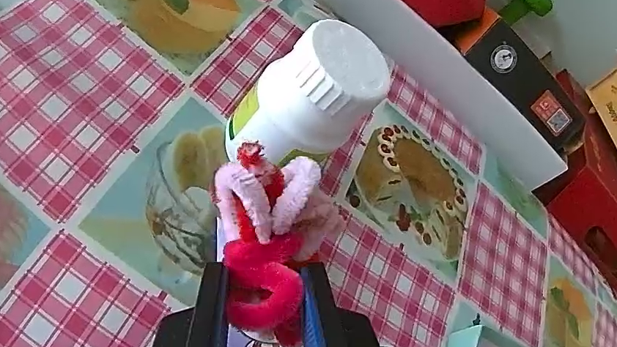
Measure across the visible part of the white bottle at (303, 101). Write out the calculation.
Real size ≈ 5.5 cm
Edge pixels: (265, 68), (346, 139)
Apparent size = √((346 − 265)² + (139 − 68)²) = 108 px
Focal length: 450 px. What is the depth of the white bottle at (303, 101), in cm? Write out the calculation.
Depth = focal length × real size / apparent size = 450 × 5.5 / 108 = 22.9 cm
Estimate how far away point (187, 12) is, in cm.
31.0
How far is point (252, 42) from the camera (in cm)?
32.6
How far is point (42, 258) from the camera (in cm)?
19.4
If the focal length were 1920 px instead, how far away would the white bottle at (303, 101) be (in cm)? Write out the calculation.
Depth = focal length × real size / apparent size = 1920 × 5.5 / 108 = 97.8 cm
